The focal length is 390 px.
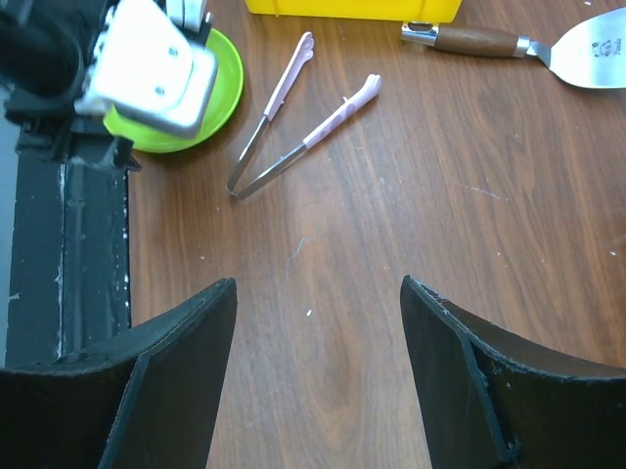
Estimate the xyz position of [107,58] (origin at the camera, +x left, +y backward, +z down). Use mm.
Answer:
(116, -207, -99)

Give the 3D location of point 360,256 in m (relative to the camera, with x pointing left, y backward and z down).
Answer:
(-0.035, -0.345, 0.014)

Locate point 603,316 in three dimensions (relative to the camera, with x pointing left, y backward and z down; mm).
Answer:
(-237, -319, 64)

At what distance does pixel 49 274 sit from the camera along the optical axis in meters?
0.35

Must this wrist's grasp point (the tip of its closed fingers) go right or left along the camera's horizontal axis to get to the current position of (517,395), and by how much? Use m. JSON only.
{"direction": "right", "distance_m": 0.033}

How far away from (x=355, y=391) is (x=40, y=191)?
0.36 metres

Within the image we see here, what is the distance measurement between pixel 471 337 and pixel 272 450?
11.01 inches

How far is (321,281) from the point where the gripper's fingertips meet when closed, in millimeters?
194

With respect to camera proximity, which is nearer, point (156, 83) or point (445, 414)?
point (445, 414)

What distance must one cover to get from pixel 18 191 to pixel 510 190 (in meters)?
0.47

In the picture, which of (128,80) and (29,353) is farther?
(29,353)

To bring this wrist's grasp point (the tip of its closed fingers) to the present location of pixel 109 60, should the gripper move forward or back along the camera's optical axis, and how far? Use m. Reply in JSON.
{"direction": "forward", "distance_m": 0.057}

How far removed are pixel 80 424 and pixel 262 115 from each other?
0.36 m

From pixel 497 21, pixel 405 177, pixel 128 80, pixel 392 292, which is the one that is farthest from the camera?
pixel 497 21

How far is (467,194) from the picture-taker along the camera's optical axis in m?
0.35

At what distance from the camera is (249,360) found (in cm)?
33.0

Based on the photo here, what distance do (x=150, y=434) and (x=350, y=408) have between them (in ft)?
0.87

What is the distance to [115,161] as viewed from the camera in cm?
25.0

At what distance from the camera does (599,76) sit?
353 millimetres

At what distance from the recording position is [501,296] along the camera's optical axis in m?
0.33

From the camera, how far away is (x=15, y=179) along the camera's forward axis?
0.38m

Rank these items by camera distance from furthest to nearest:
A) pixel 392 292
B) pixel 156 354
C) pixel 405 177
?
pixel 405 177
pixel 392 292
pixel 156 354

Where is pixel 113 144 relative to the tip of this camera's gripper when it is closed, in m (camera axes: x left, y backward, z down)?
(0.131, -0.095, -0.080)

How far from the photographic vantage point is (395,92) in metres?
0.38

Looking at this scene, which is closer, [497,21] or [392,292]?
[392,292]

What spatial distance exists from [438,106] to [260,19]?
0.22 metres

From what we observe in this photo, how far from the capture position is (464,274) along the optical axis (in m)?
0.34
